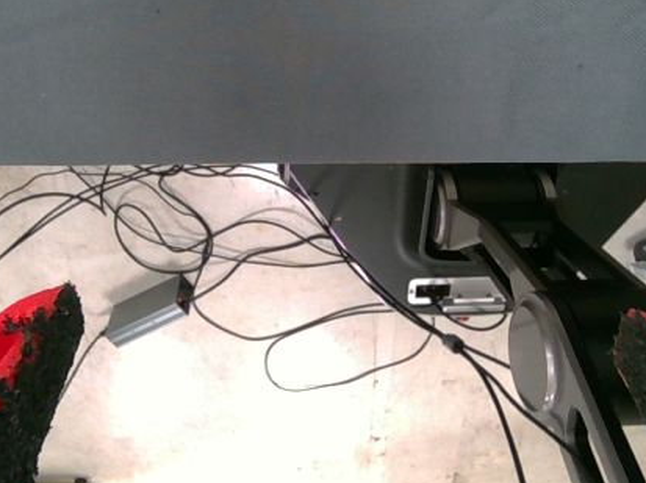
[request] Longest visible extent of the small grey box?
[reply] Roughly 24 cm.
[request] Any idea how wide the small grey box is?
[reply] Just about 10 cm.
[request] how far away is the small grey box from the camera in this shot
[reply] The depth is 145 cm.
